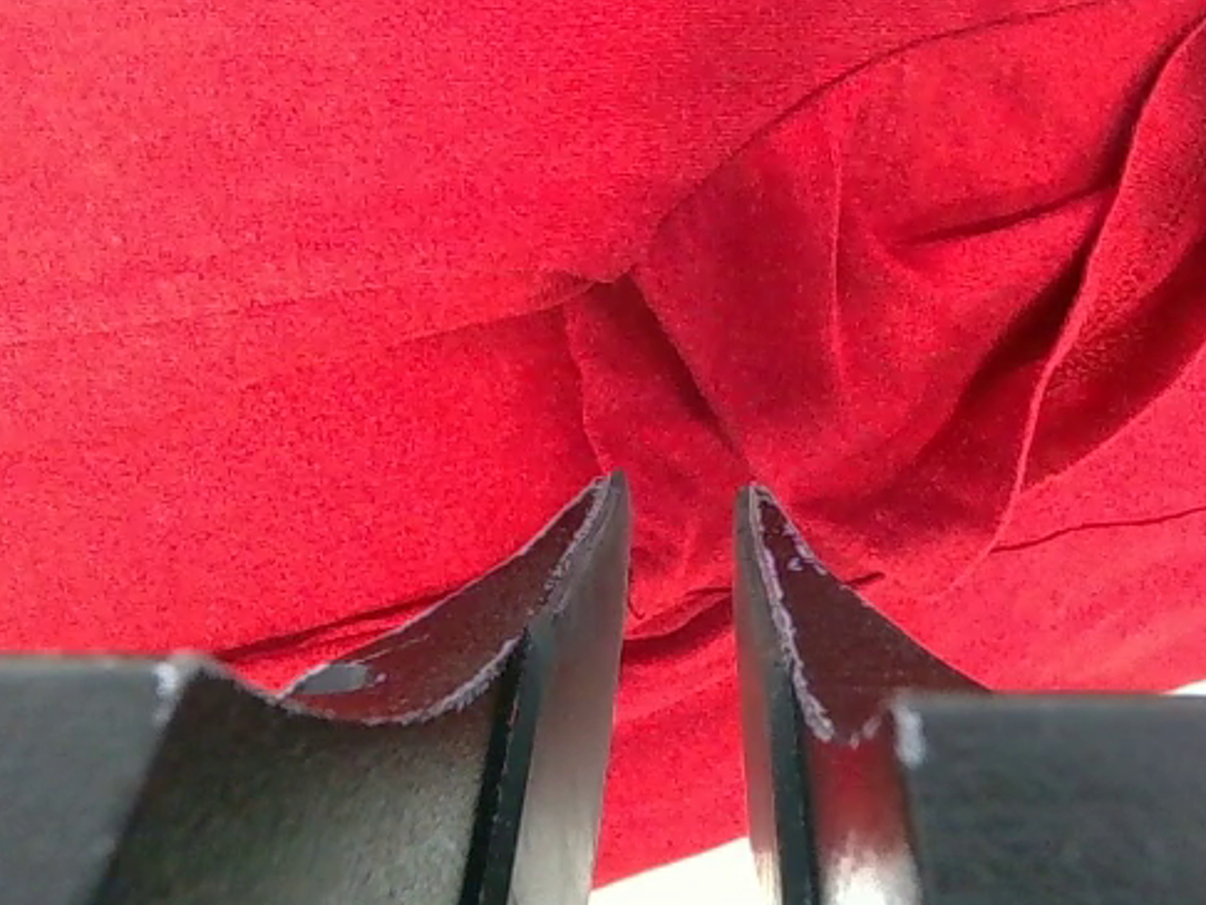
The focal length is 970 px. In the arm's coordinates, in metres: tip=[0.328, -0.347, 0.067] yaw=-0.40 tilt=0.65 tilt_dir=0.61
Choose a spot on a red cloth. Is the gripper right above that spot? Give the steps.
Red cloth: at (361, 226)
Where the gripper would land: (604, 409)
Error right in the picture ≈ -0.041 m
Error up in the picture ≈ 0.037 m
Picture right, in the arm's axes = (cos(yaw), sin(yaw)) = (cos(-0.40), sin(-0.40)) = (0.921, -0.389)
Picture up, in the arm's axes = (-sin(yaw), cos(yaw)) = (0.389, 0.921)
Move = error right × picture right + error up × picture up = -0.041 × (0.921, -0.389) + 0.037 × (0.389, 0.921) = (-0.023, 0.050) m
Goal = tip + move = (0.328, -0.347) + (-0.023, 0.050) = (0.305, -0.297) m
Length of the move = √((-0.023)² + 0.050²) = 0.055 m
Lined up (within 0.02 m)? 0.055 ≥ 0.02, so no
